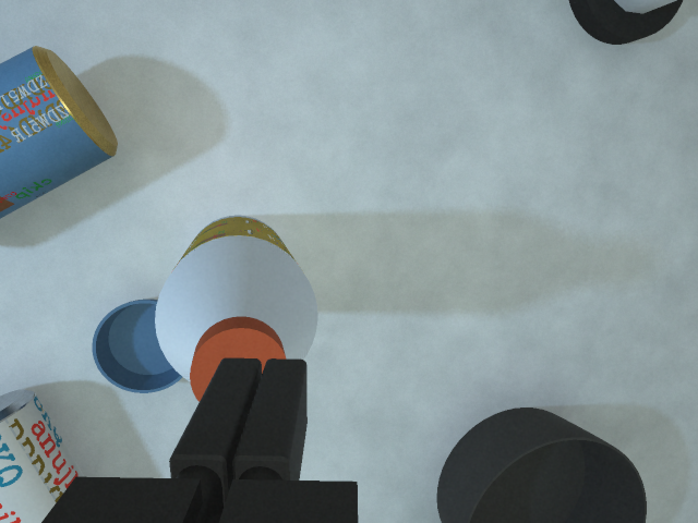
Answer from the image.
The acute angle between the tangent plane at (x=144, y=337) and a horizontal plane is 0°.
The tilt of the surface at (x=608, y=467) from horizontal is 83°.
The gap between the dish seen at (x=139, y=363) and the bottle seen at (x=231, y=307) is 13 millimeters.
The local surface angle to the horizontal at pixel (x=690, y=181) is 0°.
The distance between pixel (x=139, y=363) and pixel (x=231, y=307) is 201 millimeters.
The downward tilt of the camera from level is 74°.
